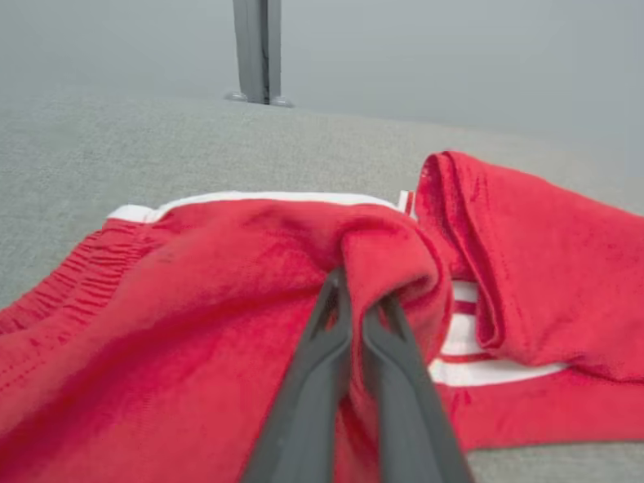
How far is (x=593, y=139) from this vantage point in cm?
59.2

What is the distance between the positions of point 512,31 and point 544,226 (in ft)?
1.56

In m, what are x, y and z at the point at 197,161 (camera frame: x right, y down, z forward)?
(-0.078, -0.051, 0.264)

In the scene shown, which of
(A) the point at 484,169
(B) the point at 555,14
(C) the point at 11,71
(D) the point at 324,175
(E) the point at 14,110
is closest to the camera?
(A) the point at 484,169

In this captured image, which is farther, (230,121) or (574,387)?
(230,121)

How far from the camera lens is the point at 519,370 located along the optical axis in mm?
152

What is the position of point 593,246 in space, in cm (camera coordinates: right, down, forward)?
(12.7, 0.2, 17.4)

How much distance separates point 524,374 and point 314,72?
0.55 meters

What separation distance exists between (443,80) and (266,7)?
0.27m

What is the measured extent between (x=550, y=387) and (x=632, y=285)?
68 mm

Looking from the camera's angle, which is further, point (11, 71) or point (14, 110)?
point (11, 71)

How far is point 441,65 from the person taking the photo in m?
0.57

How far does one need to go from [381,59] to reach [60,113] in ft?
1.38

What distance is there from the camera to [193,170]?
0.835 feet

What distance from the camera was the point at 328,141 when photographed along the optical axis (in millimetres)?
305

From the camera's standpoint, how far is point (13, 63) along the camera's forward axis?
0.64 metres

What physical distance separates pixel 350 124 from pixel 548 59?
38.7cm

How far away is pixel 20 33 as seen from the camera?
61.2cm

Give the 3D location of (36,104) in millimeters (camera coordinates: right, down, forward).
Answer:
(-211, -101, 314)

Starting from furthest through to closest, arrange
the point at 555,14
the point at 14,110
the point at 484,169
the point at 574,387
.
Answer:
the point at 555,14
the point at 14,110
the point at 484,169
the point at 574,387

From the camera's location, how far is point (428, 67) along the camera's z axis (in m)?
0.57

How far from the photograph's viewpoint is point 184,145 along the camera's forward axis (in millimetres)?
278
